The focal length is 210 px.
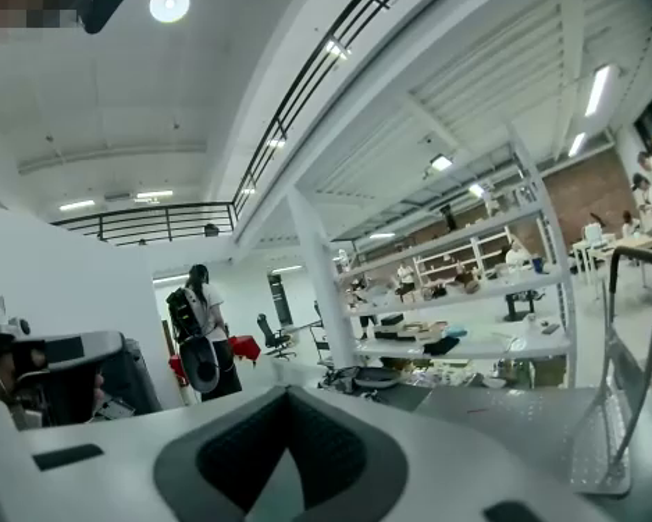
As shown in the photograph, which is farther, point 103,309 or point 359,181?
point 359,181

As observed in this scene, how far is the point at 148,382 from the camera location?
1213mm

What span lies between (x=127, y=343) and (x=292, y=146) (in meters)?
2.576

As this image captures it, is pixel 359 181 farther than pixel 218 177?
No

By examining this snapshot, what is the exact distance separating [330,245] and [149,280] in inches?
91.56

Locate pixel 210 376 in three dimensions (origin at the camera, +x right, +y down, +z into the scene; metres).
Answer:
(-0.875, 0.893, 1.308)

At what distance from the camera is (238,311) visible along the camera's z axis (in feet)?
16.707

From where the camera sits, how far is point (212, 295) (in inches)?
61.87

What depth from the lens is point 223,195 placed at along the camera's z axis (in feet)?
20.699

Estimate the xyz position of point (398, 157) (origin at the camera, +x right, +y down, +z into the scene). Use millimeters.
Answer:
(1101, -1532, 3020)

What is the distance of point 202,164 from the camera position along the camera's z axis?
5722 mm

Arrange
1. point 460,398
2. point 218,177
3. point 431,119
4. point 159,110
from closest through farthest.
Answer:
point 460,398, point 431,119, point 159,110, point 218,177

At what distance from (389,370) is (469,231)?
142.2 centimetres

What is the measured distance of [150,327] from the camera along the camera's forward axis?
1.830 metres

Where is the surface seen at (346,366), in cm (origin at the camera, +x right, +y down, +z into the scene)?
(26.1, 116.0, 216.2)

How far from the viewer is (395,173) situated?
136.36 inches

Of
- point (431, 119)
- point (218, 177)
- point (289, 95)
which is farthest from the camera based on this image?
point (218, 177)

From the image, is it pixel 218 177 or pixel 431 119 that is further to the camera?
pixel 218 177

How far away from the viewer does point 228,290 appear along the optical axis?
5096 millimetres

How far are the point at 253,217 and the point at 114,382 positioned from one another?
3.058 meters

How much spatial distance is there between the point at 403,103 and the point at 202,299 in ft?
8.232

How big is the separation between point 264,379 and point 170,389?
4.410ft

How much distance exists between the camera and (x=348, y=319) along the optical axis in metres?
2.335
